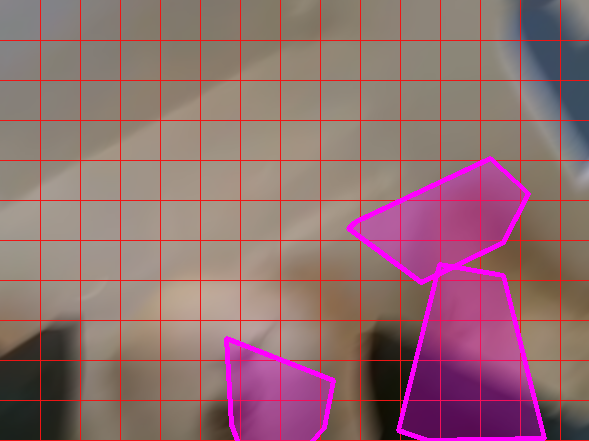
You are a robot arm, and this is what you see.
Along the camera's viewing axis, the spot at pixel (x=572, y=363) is 122 mm out.
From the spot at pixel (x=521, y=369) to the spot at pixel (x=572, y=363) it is 9 mm.
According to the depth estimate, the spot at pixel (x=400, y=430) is 94 mm from the camera.
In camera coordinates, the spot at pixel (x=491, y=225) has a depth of 142 mm.
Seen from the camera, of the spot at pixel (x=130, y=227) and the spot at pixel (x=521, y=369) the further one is the spot at pixel (x=130, y=227).
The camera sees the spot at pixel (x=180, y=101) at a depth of 164 mm.
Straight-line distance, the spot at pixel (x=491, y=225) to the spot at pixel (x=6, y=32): 102 mm.
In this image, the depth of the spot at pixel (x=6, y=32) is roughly 102 mm.
